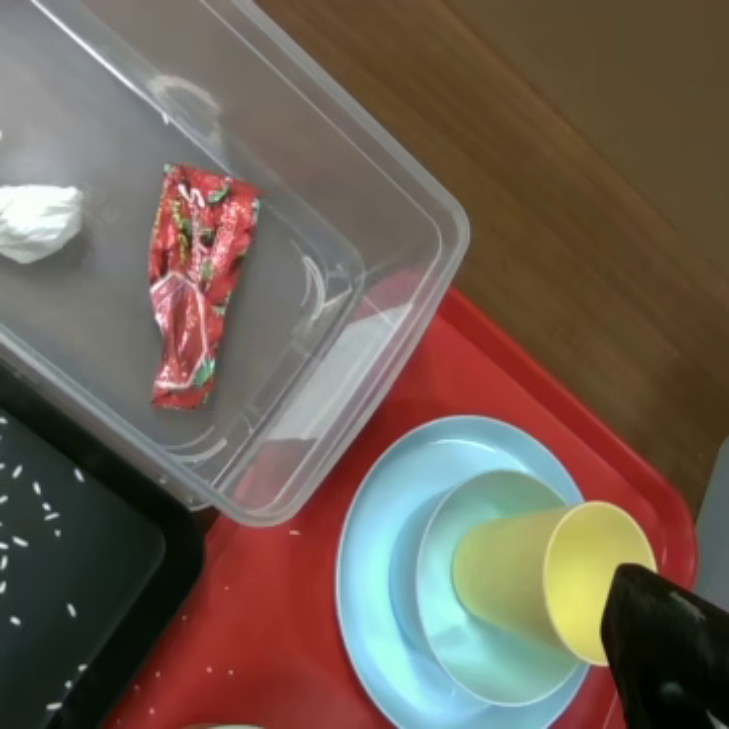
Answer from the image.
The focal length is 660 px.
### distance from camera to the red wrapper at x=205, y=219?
0.359 m

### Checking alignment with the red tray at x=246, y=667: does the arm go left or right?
Left

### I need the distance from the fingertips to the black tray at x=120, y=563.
0.247 m

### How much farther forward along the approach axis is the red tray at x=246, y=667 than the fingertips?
0.160 m

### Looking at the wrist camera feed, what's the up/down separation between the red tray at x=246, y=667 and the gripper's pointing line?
0.211 m down

